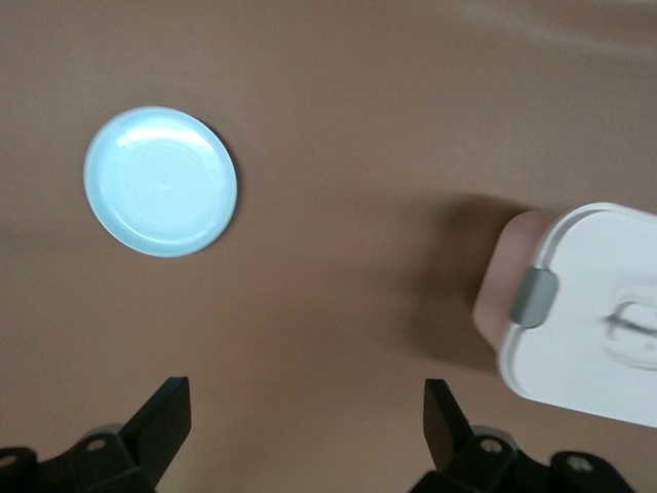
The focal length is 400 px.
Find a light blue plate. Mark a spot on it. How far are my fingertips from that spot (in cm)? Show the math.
Where the fingertips would meet: pixel (306, 401), depth ~ 16.4 cm
Light blue plate: pixel (160, 182), depth ~ 51.0 cm
Forward = object depth - fingertip depth = 51.0 - 16.4 = 34.6 cm
Right of the fingertips ~ -21.0 cm
Down from the fingertips ~ -15.1 cm
Total distance = sqrt(forward**2 + right**2 + down**2) = sqrt(34.6**2 + (-21.0)**2 + (-15.1)**2) = 43.2 cm
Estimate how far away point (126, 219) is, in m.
0.518
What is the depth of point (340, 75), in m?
0.506
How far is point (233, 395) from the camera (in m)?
0.591
